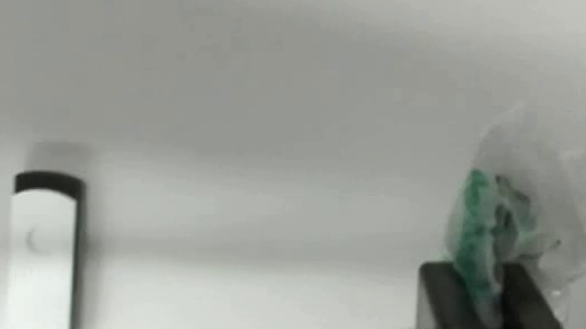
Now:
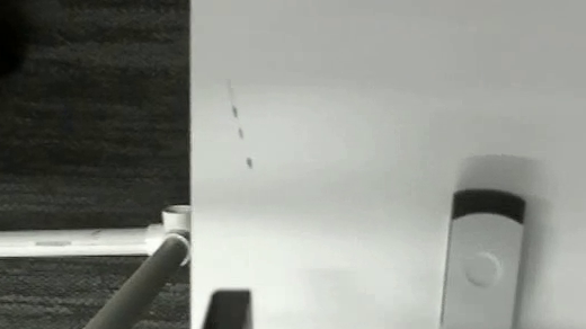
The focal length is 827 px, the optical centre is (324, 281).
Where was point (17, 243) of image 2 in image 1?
out of view
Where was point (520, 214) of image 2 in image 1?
[75, 191]
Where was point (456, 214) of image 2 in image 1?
[16, 192]
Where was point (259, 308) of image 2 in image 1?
out of view
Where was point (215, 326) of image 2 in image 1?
moved
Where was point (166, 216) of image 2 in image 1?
out of view
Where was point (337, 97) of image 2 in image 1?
out of view
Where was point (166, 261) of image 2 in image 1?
out of view
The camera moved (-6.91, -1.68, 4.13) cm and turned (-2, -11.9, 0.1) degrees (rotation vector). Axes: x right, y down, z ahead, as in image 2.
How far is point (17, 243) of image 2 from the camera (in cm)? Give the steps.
In image 1: out of view, so can't triangulate
Depth ≈ 104.2 cm
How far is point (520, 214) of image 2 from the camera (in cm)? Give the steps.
In image 1: (75, 191)
Lens distortion: small
Corrected for the turn = (75, 191) rotated by (2, 11.9, -0.1) degrees = (253, 166)
Disparity in x = 253 − 520 = -267 px
Pixels from centre = 253 − 324 = -71 px
Depth = (focal length × move right − pixels from centre × move ahead) ÷ disparity = (827 × (-6.91) − (-71) × 4.13) ÷ (-267) = (-5714.57 − (-293.23)) ÷ (-267) = -5421.34 ÷ (-267) = 20.3 cm
